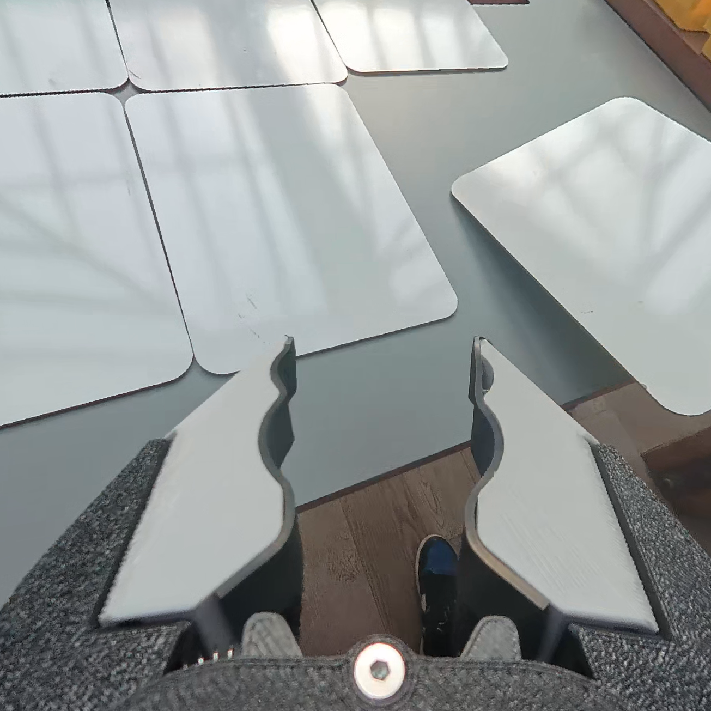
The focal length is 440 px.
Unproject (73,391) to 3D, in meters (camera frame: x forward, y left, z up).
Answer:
(0.317, 0.193, -0.027)

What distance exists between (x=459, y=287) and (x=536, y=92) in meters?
0.350

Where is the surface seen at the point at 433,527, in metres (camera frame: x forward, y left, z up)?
(0.994, -0.188, -0.409)

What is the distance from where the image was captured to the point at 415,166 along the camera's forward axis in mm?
475

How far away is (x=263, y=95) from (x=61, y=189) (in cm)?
22.3

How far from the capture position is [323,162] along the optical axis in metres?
0.458

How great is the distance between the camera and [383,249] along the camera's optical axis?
1.364 feet

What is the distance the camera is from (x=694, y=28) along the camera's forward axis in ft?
2.139

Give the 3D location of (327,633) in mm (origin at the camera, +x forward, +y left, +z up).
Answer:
(867, 55, -575)

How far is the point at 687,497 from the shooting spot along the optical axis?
1037 mm

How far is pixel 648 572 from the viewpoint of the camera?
6.2cm

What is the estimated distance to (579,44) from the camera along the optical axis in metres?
0.651

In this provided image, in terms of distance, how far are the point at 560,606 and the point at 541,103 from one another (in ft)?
2.139

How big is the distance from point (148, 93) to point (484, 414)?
511 mm

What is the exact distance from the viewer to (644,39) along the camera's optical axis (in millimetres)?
689

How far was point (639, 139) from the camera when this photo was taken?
0.429 meters
